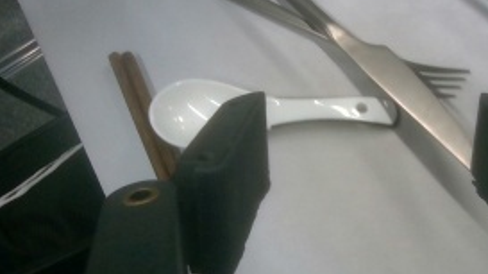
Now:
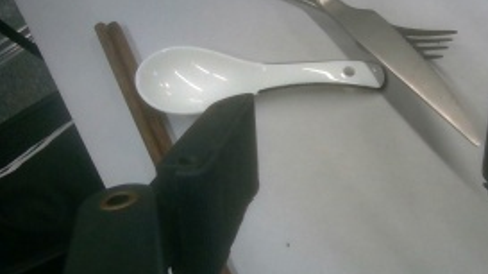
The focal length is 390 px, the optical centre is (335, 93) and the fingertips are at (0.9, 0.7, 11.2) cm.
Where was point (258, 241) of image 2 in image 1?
out of view
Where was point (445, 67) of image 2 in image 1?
[459, 105]
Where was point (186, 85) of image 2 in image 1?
[200, 119]
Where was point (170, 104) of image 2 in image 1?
[183, 138]
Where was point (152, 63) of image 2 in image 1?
[167, 97]
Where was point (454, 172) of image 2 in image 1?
[467, 212]
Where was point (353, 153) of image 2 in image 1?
[365, 190]
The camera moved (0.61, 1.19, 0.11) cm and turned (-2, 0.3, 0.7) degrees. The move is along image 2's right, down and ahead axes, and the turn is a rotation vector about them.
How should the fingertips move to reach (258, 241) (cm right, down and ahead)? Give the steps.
In image 1: out of view, so can't triangulate
Estimated depth ≈ 18.7 cm
Right of the camera = (x - centre x) · depth / focal length = (258 - 335) · 18.7 / 390 = -3.7 cm
Down from the camera = (y - centre y) · depth / focal length = (241 - 93) · 18.7 / 390 = 7.1 cm
From the fingertips = (right, down, depth) - fingertips = (-3.7, 7.1, 18.7) - (0.9, 0.7, 11.2) = (-4.6, 6.4, 7.5) cm
Between the fingers? no
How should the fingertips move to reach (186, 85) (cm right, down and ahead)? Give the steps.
In image 1: (200, 119)
Lens distortion: small
Without the rotation = (200, 119) rotated by (2, -0.3, -0.7) degrees = (198, 107)
Shift in y = 107 - 85 = 22 px
Pixels from centre = 107 - 93 = 14 px
Depth = (focal length · move down - pixels from centre · move ahead) / shift = (390 · 1.19 - 14 · 0.11) / 22 = (464.1 - 1.54) / 22 = 462.56 / 22 = 21.0 cm
Right of the camera = (x - centre x) · depth / focal length = (186 - 335) · 21.0 / 390 = -8.0 cm
Down from the camera = (y - centre y) · depth / focal length = (85 - 93) · 21.0 / 390 = -0.4 cm
From the fingertips = (right, down, depth) - fingertips = (-8.0, -0.4, 21.0) - (0.9, 0.7, 11.2) = (-8.9, -1.1, 9.8) cm
Between the fingers? no
